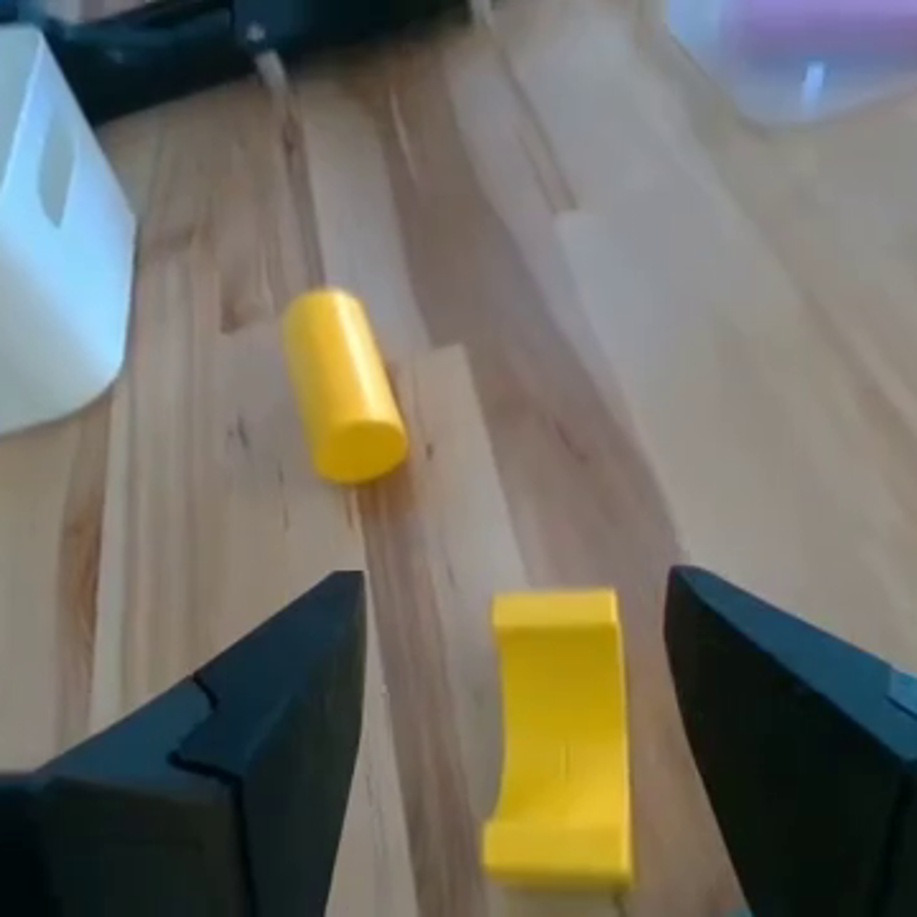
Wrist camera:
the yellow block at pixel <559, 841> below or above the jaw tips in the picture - below
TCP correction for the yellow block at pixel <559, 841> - 1.2cm to the right, 7.6cm down
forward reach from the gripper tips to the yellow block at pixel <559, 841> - 3.4cm
